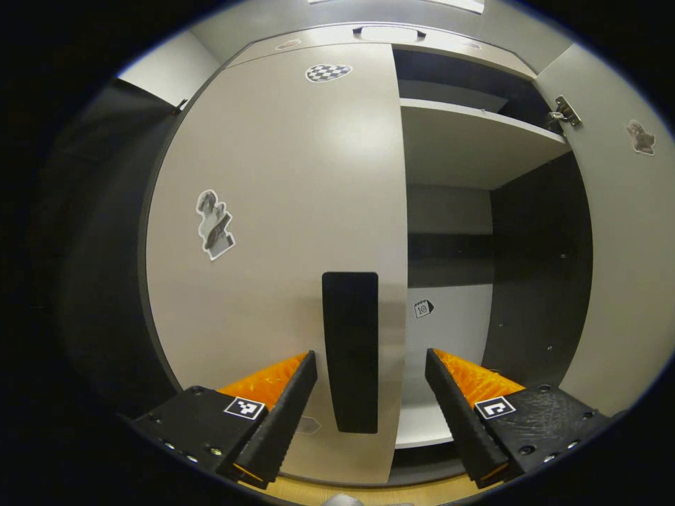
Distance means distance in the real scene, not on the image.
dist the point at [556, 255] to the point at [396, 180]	26.2 cm
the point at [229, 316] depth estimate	15.7 cm
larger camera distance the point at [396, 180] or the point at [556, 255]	The point at [556, 255]
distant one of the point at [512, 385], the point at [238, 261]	The point at [238, 261]
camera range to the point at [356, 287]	11.8 cm
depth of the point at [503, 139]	18.0 cm
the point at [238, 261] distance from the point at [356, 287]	9.4 cm
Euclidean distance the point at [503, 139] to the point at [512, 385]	28.1 cm
